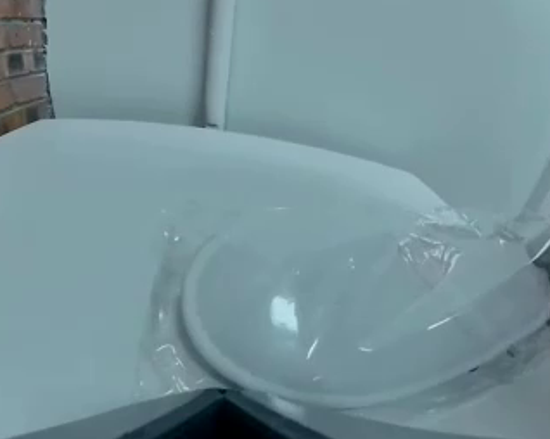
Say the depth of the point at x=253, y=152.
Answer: around 41 cm
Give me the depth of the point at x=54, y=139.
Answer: around 33 cm
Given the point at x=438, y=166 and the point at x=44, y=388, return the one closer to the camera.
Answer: the point at x=44, y=388
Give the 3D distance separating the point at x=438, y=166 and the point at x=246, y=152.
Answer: around 49 cm
